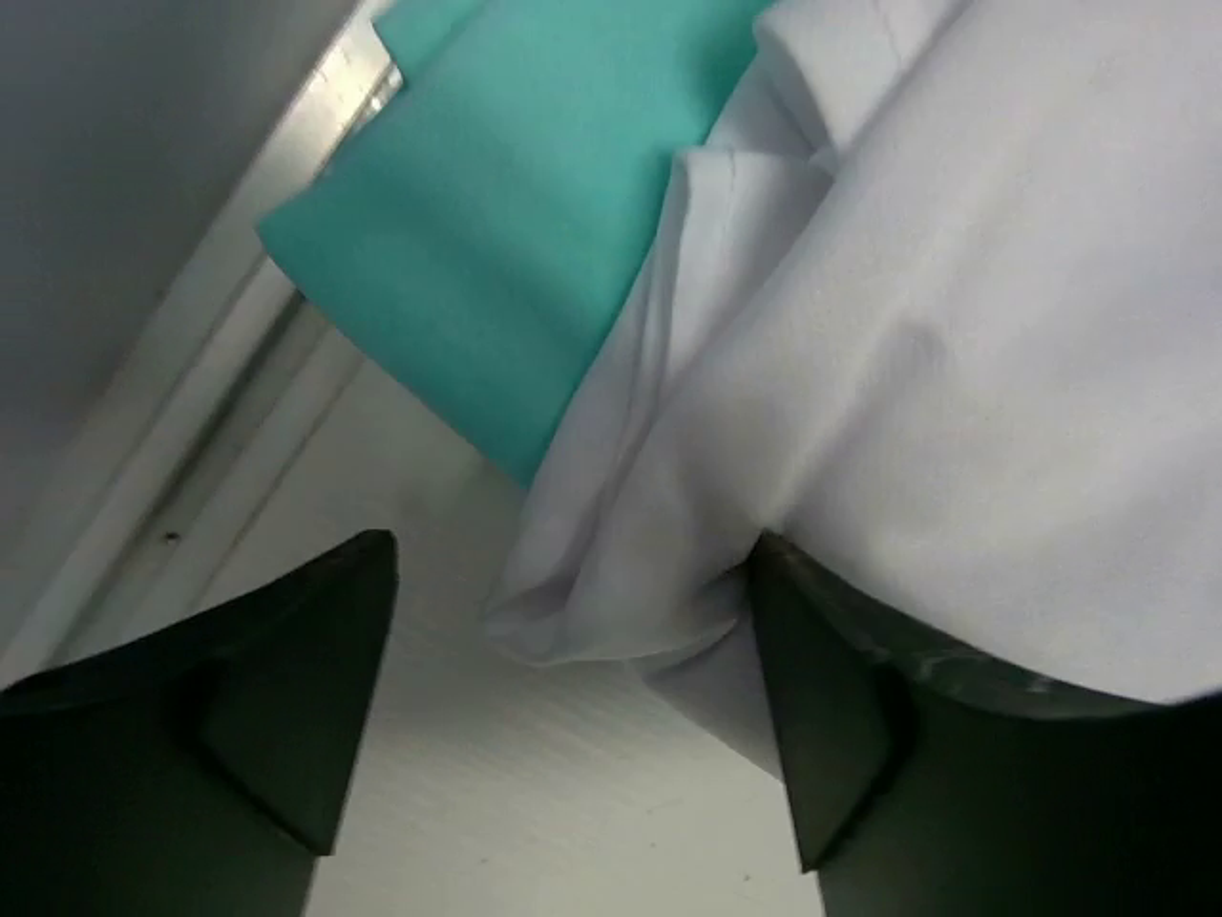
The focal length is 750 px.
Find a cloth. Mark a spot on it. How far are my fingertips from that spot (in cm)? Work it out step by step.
Where the fingertips would meet: pixel (569, 550), depth ≈ 14.9 cm
Cloth: pixel (472, 237), depth ≈ 12.9 cm
Forward = object depth - fingertip depth = 12.9 - 14.9 = -2.0 cm
Right of the fingertips ≈ -1.6 cm
Down from the fingertips ≈ -5.6 cm
Distance = √(forward² + right² + down²) = √((-2.0)² + (-1.6)² + (-5.6)²) = 6.2 cm
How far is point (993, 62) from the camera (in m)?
0.127
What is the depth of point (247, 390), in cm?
15.7
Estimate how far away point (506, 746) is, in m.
0.176
